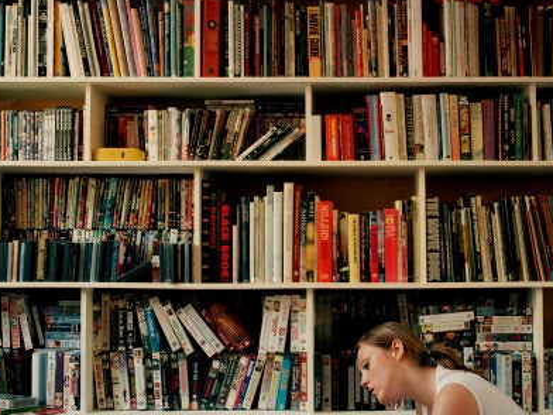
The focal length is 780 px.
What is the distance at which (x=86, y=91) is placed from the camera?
289cm

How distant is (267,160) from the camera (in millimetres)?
2849

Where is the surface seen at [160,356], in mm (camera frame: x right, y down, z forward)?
(-421, 540, 2867)

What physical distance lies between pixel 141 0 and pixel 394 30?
936 mm

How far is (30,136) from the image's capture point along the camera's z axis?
9.72 feet

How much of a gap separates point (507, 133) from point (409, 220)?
474 mm

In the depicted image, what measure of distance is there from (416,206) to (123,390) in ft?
4.14

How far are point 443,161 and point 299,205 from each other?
0.54 m

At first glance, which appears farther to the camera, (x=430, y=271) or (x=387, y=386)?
(x=430, y=271)

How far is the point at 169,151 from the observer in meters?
2.91

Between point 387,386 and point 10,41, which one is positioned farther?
point 10,41

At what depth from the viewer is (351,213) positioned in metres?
3.03

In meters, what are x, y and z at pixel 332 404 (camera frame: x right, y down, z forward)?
(0.20, 0.72, 2.83)

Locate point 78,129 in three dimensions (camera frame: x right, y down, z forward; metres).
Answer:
(-0.73, -0.29, 2.96)

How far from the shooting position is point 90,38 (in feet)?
9.54

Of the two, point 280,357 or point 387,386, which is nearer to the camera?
point 387,386

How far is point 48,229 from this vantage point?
3.04 metres

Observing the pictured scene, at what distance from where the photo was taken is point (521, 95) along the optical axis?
2878 mm

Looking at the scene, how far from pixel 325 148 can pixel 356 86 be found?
0.26 m

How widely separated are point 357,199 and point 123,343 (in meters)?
1.06

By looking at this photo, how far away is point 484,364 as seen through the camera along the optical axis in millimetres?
2765
